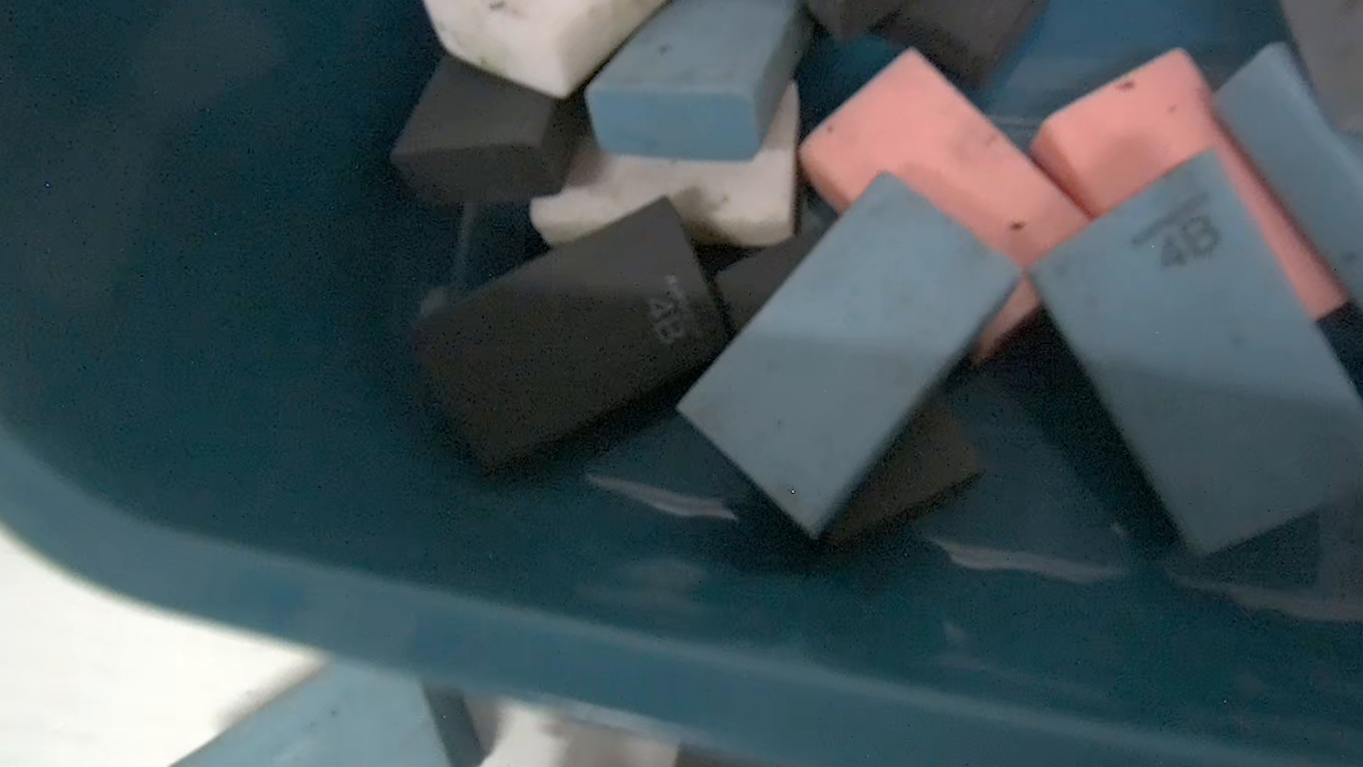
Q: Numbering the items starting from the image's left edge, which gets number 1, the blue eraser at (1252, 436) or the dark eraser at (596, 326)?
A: the dark eraser
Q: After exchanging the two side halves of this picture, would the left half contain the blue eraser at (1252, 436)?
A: yes
